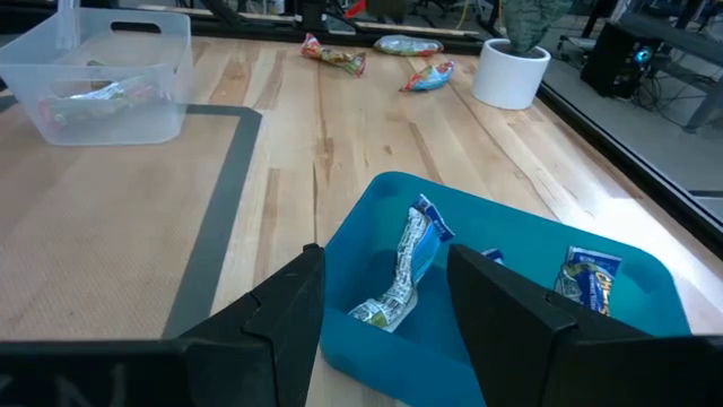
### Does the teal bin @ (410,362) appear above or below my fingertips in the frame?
below

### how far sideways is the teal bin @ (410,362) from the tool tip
0.6 inches right

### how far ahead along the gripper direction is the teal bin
about 1.6 inches

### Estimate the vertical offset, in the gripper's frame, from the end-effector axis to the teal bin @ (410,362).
3.0 inches down

